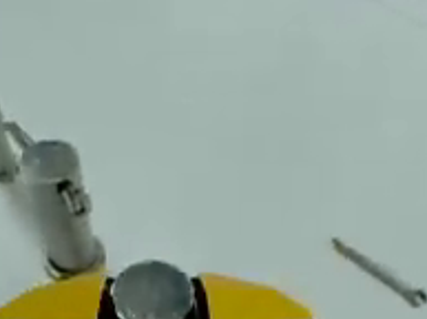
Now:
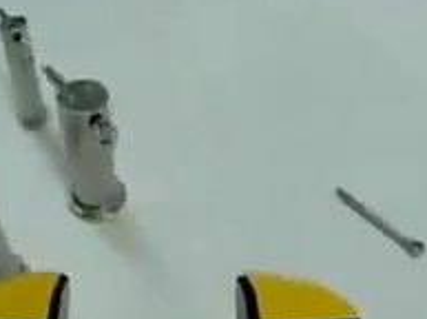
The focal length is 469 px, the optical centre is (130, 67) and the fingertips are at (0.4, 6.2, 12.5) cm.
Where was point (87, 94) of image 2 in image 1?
[55, 156]
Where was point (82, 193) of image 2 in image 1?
[59, 258]
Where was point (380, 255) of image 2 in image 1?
[381, 306]
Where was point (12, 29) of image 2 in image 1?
out of view
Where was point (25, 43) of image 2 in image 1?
out of view
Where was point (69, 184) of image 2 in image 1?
[45, 245]
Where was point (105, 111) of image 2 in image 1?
[75, 178]
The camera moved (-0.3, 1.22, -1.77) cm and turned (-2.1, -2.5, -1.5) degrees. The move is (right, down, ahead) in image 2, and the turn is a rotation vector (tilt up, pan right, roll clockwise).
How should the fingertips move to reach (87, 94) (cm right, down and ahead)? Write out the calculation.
Same point in image 1: (55, 156)
Lens distortion: small
With the camera's turn undone = (55, 156) rotated by (2.1, 2.5, 1.5) degrees = (74, 136)
Disparity in y = 136 - 94 = 42 px
Pixels from centre = 136 - 67 = 69 px
Depth = (focal length · move down - pixels from centre · move ahead) / disparity = (469 · 1.22 - 69 · (-1.77)) / 42 = (572.18 - (-122.13)) / 42 = 694.31 / 42 = 16.5 cm
Right of the camera = (x - centre x) · depth / focal length = (87 - 130) · 16.5 / 469 = -1.5 cm
Down from the camera = (y - centre y) · depth / focal length = (94 - 67) · 16.5 / 469 = 0.9 cm
From the fingertips = (right, down, depth) - fingertips = (-1.5, 0.9, 16.5) - (0.4, 6.2, 12.5) = (-1.9, -5.3, 4.0) cm
If I closed now, would that point be between the fingertips? no
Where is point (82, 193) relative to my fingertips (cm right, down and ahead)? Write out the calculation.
Same point in image 1: (59, 258)
Lens distortion: too large to triangulate
Estimated depth ≈ 19.2 cm
Right of the camera = (x - centre x) · depth / focal length = (82 - 130) · 19.2 / 469 = -2.0 cm
Down from the camera = (y - centre y) · depth / focal length = (193 - 67) · 19.2 / 469 = 5.2 cm
From the fingertips = (right, down, depth) - fingertips = (-2.0, 5.2, 19.2) - (0.4, 6.2, 12.5) = (-2.4, -1.0, 6.7) cm
If I closed now, would that point be between the fingertips? no
